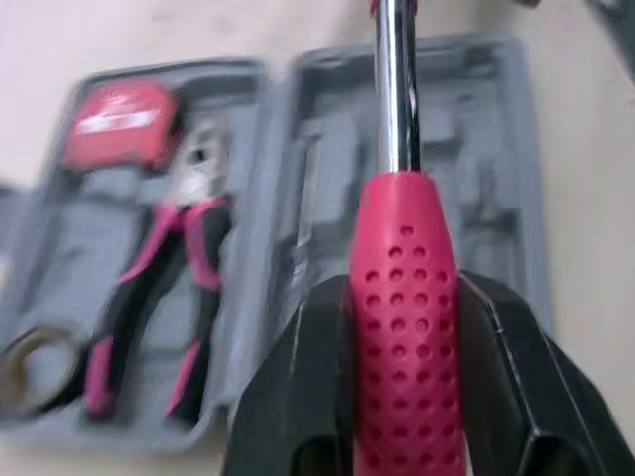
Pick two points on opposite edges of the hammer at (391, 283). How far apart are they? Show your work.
Actual size ≈ 2.0 cm
Edge pixels: (350, 285), (455, 282)
Size in the image = √((455 - 350)² + (285 - 282)²) = 105 px
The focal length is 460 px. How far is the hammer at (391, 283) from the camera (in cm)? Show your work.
Depth = focal length · actual size / size in the image = 460 · 2.0 / 105 = 8.8 cm
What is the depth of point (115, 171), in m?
0.236
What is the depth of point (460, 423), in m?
0.083
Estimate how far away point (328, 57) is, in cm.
23.7
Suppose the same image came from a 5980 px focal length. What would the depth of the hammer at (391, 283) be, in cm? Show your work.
Depth = focal length · actual size / size in the image = 5980 · 2.0 / 105 = 113.9 cm
